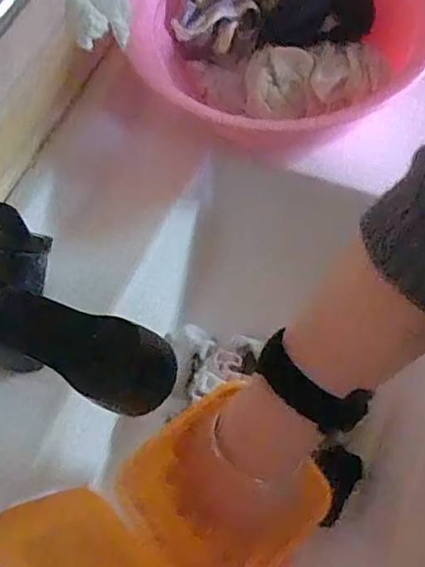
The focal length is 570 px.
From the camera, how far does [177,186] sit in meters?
0.562

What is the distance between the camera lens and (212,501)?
16.97 inches

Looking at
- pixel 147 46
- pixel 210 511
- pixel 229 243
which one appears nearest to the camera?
pixel 210 511

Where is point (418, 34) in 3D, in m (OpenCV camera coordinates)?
(0.203, -0.245, 0.533)

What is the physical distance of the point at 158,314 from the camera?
0.590m

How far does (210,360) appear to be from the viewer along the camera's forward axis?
0.581m

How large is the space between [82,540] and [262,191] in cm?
35.0

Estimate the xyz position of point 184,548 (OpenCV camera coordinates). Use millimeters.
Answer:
(-19, 190, 418)

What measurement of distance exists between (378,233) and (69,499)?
228 millimetres

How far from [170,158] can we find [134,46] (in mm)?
104

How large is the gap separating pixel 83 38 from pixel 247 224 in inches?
10.26

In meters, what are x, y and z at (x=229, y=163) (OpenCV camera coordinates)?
(0.017, -0.117, 0.548)

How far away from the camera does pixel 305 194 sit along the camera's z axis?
54.9 centimetres

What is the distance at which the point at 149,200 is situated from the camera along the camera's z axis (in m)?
0.564

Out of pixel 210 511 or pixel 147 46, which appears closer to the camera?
pixel 210 511

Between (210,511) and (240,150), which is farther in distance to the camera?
(240,150)

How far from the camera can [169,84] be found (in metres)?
0.507

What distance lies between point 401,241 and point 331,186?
282 millimetres

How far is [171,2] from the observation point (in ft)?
1.801

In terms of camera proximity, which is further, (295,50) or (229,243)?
(229,243)

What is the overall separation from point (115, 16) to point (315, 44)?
0.788ft

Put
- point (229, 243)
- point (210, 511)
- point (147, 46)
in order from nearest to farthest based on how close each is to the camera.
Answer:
1. point (210, 511)
2. point (147, 46)
3. point (229, 243)

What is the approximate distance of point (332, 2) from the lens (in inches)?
21.53
